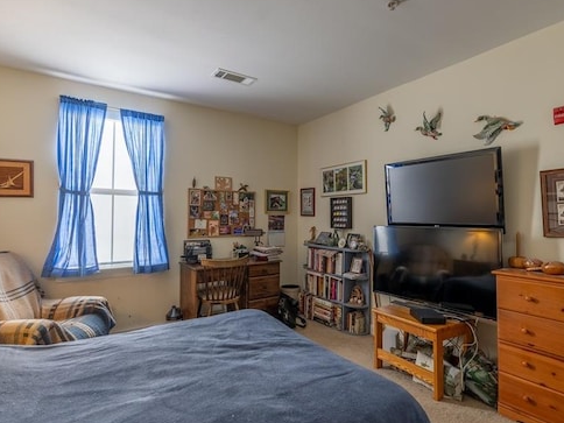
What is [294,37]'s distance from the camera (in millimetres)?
2416

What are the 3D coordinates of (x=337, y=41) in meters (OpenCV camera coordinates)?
(0.44, -1.35, 2.45)

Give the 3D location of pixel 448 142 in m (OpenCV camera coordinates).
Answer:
(1.56, -0.64, 2.84)

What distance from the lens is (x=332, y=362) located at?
1434 millimetres

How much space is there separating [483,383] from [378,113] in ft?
9.05

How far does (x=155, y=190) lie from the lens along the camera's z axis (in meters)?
3.62

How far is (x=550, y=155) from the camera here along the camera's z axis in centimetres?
219

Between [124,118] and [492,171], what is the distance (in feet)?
11.9

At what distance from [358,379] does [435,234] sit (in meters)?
1.76

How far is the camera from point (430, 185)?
274 cm

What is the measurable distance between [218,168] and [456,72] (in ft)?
9.39

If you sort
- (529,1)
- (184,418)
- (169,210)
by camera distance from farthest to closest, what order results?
(169,210) > (529,1) > (184,418)

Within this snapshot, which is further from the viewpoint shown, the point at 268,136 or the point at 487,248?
the point at 268,136

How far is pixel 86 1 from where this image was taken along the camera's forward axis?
81.7 inches

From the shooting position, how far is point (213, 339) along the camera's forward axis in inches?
68.4

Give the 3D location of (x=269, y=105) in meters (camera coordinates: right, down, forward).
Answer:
(-0.15, -1.33, 3.92)

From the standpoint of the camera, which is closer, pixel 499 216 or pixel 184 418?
pixel 184 418

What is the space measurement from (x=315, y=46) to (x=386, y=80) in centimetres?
104

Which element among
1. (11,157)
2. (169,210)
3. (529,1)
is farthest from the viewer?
(169,210)

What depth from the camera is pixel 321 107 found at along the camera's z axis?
3.99m

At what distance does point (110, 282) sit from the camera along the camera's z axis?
3.44 m

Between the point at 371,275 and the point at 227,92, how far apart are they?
2634mm

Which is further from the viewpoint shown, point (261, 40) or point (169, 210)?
point (169, 210)
